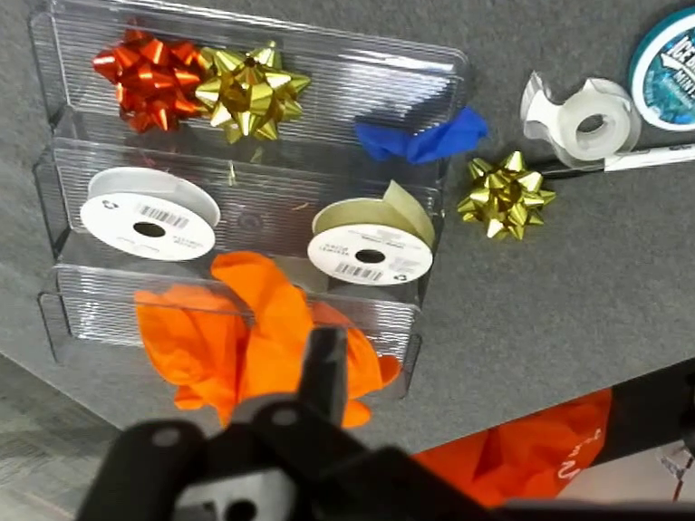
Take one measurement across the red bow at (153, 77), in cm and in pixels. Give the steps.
Real size ≈ 5.9 cm
Edges: (117, 98), (197, 52)
Apparent size = √((197 − 117)² + (98 − 52)²) = 92 px
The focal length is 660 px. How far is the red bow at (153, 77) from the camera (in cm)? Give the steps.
Depth = focal length × real size / apparent size = 660 × 5.9 / 92 = 42.3 cm
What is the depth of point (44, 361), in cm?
63.1
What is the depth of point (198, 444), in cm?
10.6
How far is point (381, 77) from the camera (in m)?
0.427
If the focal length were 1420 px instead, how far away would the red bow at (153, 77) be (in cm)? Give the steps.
Depth = focal length × real size / apparent size = 1420 × 5.9 / 92 = 91.1 cm
